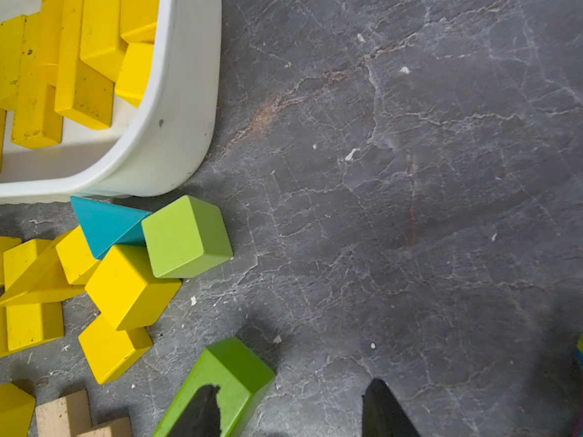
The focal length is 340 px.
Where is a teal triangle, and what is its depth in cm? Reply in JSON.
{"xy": [104, 231], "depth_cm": 18.0}
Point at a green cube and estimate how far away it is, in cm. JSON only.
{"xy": [186, 235], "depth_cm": 16.2}
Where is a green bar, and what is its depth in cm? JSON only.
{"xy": [230, 381], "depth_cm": 14.6}
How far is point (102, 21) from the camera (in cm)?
20.1
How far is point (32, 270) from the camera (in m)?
0.20
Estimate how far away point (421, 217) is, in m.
0.16
